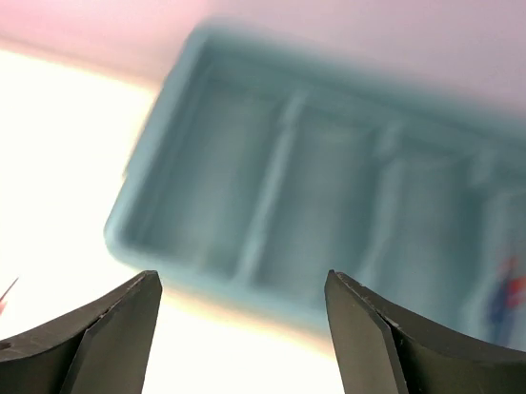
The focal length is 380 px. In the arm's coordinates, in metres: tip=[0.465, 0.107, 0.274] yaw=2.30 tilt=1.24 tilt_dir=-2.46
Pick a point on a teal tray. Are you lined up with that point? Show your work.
Teal tray: pixel (236, 135)
Going straight down, the gripper lands at: (211, 339)
Gap right in the picture ~ 0.024 m
Gap up in the picture ~ 0.243 m
Picture right, in the arm's axes = (cos(yaw), sin(yaw)) = (cos(2.30), sin(2.30)) = (-0.666, 0.746)
Picture up, in the arm's axes = (-sin(yaw), cos(yaw)) = (-0.746, -0.666)
Move = gap right * picture right + gap up * picture up = 0.024 * (-0.666, 0.746) + 0.243 * (-0.746, -0.666) = (-0.197, -0.144) m
Target = tip + move = (0.465, 0.107) + (-0.197, -0.144) = (0.268, -0.037) m
Length of the move = sqrt((-0.197)**2 + (-0.144)**2) = 0.244 m
Lined up (within 0.02 m)? 0.244 >= 0.02, so no
